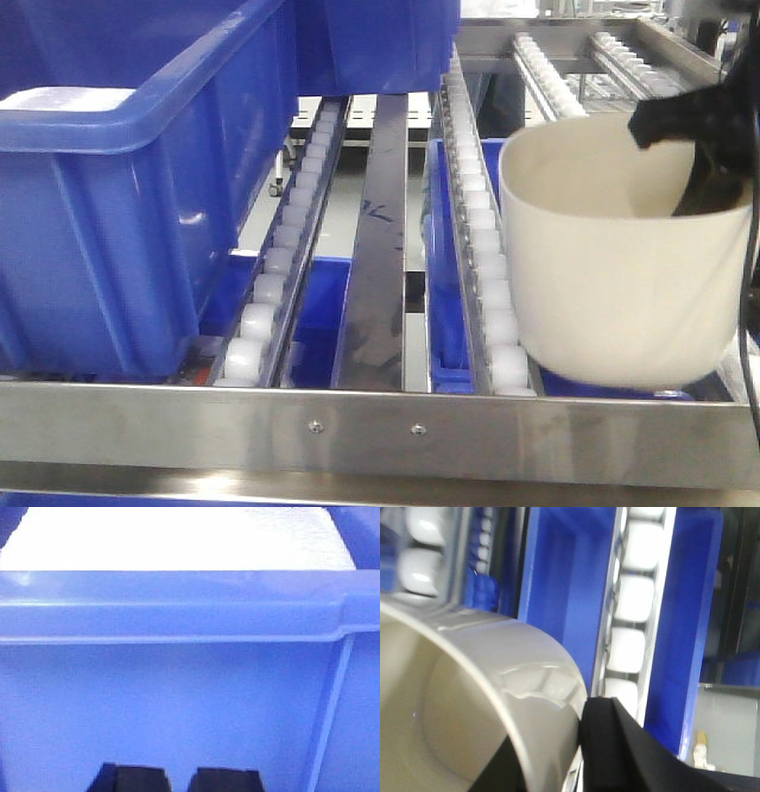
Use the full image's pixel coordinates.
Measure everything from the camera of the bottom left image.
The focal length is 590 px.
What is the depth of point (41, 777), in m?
0.257
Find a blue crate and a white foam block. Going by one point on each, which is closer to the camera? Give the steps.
Blue crate: at (150, 681), depth ~ 21.8 cm
White foam block: at (175, 535), depth ~ 44.5 cm
Compare the depths: 21.8 < 44.5
Answer: blue crate
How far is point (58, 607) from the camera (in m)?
0.179
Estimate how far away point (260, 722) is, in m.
0.238
